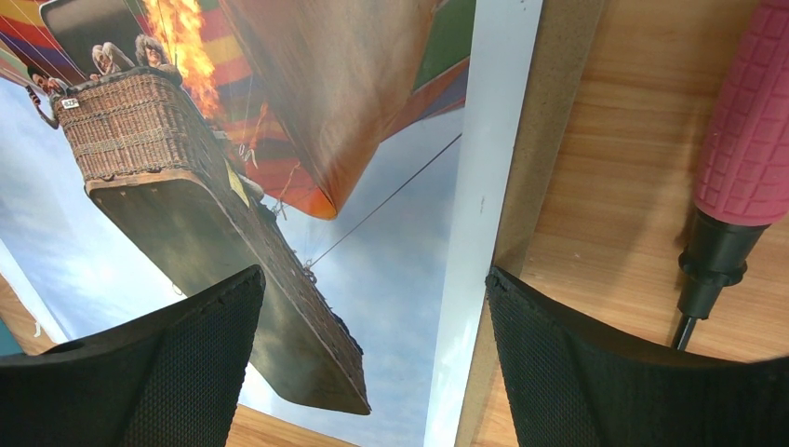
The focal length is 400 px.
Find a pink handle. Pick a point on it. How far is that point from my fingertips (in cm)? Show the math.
Where the fingertips would meet: at (375, 274), depth ≈ 14.9 cm
Pink handle: at (743, 158), depth ≈ 9.6 cm
Forward = object depth - fingertip depth = 9.6 - 14.9 = -5.3 cm
Right of the fingertips ≈ 9.2 cm
Down from the fingertips ≈ -3.5 cm
Straight-line distance = sqrt(forward^2 + right^2 + down^2) = sqrt((-5.3)^2 + 9.2^2 + (-3.5)^2) = 11.2 cm
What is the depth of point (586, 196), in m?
0.128
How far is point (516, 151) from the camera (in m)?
0.124
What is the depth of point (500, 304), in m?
0.128
